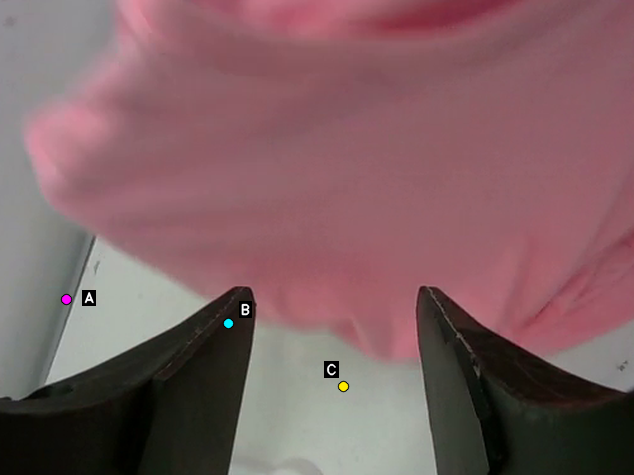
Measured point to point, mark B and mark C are 37.4cm apart.
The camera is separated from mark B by 12.6cm.
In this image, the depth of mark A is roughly 65.6cm.
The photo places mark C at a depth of 47.6cm.
